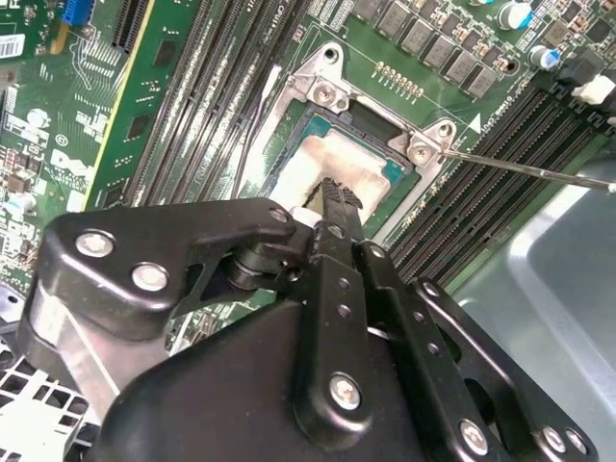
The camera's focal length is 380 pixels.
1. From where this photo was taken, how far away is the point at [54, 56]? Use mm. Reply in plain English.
The point at [54, 56] sits 146 mm from the camera.
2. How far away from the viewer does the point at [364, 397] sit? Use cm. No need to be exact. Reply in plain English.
The point at [364, 397] sits 6 cm from the camera.
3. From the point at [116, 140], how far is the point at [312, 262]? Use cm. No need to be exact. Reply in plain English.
Going straight from the point at [116, 140] to the point at [312, 262] covers 9 cm.
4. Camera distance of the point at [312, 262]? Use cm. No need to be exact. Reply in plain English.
From the lens, the point at [312, 262] is about 10 cm away.
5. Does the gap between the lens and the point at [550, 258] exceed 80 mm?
Yes.
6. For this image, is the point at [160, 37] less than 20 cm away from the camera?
Yes.
